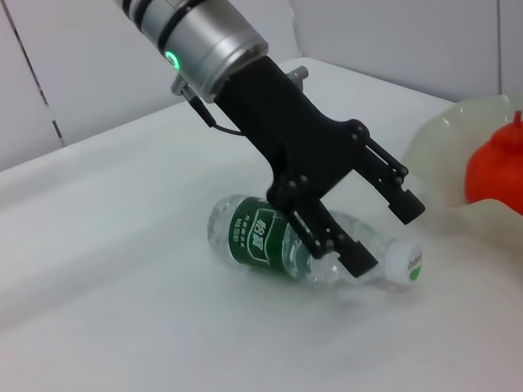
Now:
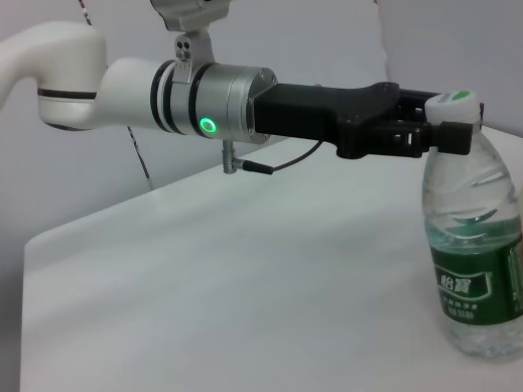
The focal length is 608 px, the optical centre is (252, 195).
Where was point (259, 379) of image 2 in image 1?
[182, 315]
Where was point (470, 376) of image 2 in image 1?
[371, 298]
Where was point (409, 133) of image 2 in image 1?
moved
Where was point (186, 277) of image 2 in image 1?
[106, 229]
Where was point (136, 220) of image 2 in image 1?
[49, 177]
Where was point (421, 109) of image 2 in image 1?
moved
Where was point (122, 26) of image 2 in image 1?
out of view
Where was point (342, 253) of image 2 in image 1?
hidden
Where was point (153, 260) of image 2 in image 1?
[70, 214]
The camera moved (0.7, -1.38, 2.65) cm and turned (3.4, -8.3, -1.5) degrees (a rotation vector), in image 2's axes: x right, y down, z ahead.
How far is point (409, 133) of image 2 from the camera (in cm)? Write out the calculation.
Match in image 1: it moved, so can't triangulate
Estimated depth ≈ 37.5 cm
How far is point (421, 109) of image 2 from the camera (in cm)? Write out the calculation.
Match in image 1: it moved, so can't triangulate
Estimated depth ≈ 39.9 cm
